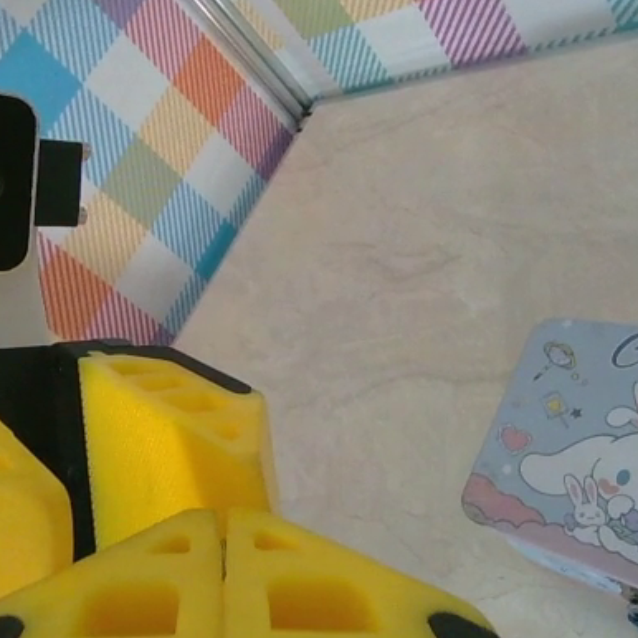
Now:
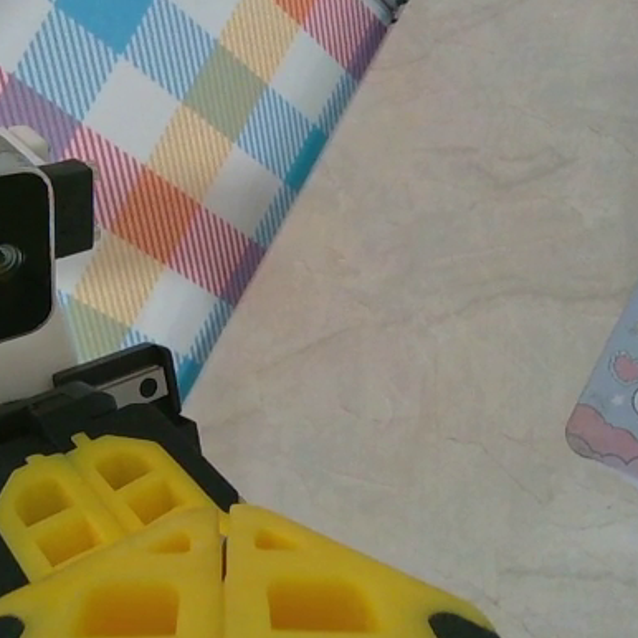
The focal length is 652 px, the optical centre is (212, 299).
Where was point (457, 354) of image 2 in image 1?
[359, 434]
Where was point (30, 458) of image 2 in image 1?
moved
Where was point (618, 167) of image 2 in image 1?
[497, 265]
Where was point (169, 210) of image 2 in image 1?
[81, 292]
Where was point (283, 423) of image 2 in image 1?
hidden
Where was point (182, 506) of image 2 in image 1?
moved
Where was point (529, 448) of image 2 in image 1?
[428, 523]
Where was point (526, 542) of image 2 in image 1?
hidden
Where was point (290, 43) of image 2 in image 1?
[204, 142]
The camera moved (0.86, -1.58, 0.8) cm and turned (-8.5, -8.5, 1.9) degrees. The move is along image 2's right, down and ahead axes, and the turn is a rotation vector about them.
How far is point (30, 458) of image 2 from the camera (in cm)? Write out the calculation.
Same point in image 1: it moved, so can't triangulate
Depth ≈ 13.7 cm
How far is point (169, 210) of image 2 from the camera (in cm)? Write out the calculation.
Same point in image 1: (81, 292)
Lens distortion: small
Corrected for the turn = (81, 292) rotated by (8.5, 8.5, -1.9) degrees = (177, 198)
Shift in y = 198 - 210 = -12 px
Pixels from centre = 198 - 299 = -101 px
Depth = (focal length * move down - pixels from centre * move ahead) / shift = (652 * (-1.58) - (-101) * 0.8) / (-12) = (-1030.16 - (-80.8)) / (-12) = -949.36 / (-12) = 79.1 cm
